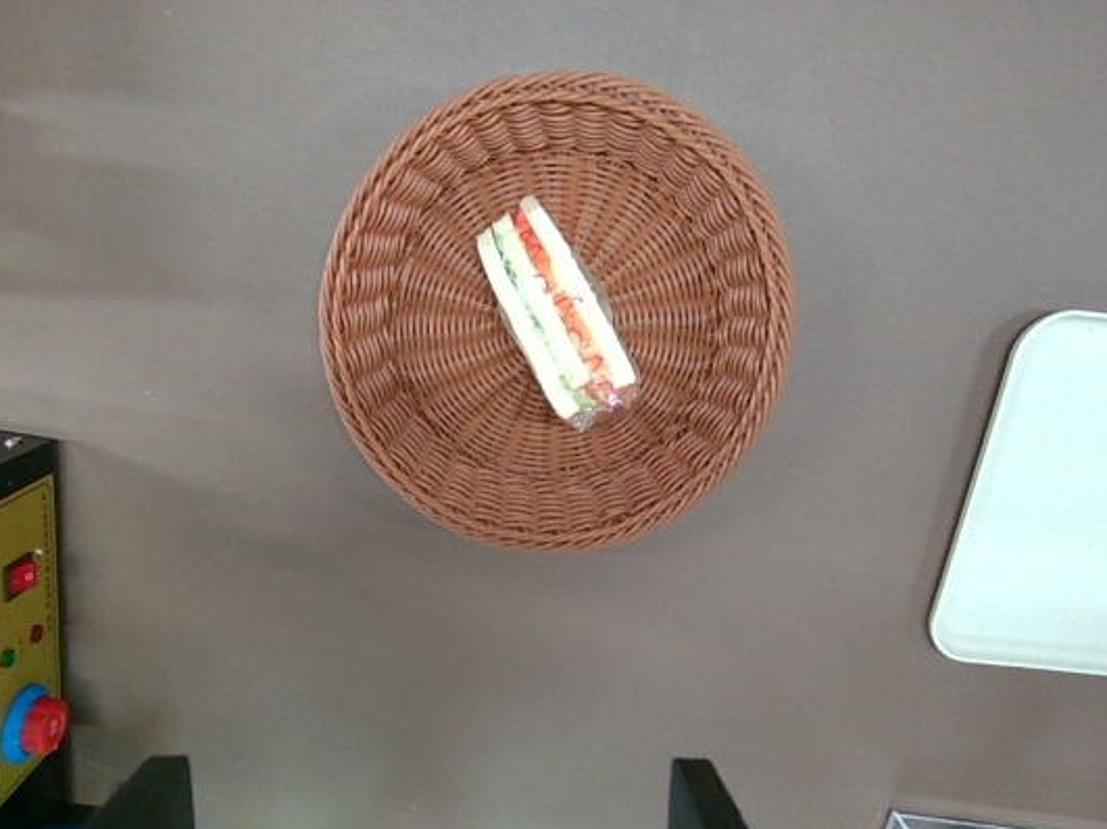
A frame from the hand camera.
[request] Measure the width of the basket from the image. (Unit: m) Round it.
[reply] roughly 0.29 m
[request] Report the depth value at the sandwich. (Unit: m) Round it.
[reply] roughly 0.46 m
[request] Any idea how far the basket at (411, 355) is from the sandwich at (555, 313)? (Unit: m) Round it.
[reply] roughly 0.13 m
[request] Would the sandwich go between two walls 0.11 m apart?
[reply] yes
